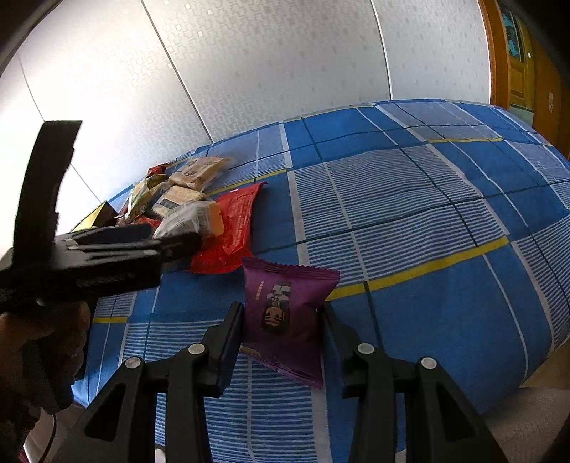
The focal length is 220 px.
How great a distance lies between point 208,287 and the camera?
6.62 inches

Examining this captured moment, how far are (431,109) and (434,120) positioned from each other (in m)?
0.06

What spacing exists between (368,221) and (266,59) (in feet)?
1.18

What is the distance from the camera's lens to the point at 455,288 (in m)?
0.11

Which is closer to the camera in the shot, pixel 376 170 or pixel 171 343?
pixel 171 343

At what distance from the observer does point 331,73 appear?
0.31 meters

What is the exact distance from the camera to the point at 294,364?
0.315 ft

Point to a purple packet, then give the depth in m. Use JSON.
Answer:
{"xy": [285, 303], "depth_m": 0.107}

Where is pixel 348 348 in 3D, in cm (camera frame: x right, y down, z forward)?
(2.6, 3.8, 7.5)

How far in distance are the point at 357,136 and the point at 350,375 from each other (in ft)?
0.90

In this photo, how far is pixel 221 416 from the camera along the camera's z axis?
10.2 centimetres

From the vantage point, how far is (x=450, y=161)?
0.18m

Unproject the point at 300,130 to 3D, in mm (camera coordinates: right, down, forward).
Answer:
(31, -179, 300)

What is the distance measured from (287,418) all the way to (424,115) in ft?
1.37

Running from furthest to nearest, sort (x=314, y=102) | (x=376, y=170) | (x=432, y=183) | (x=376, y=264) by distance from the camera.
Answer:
1. (x=314, y=102)
2. (x=376, y=170)
3. (x=432, y=183)
4. (x=376, y=264)

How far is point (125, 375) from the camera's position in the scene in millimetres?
54

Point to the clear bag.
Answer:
(192,217)

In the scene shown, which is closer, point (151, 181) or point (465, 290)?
point (465, 290)

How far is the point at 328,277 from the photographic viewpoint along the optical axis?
0.357 feet

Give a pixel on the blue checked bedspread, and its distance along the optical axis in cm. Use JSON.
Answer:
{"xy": [410, 199], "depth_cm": 16.2}
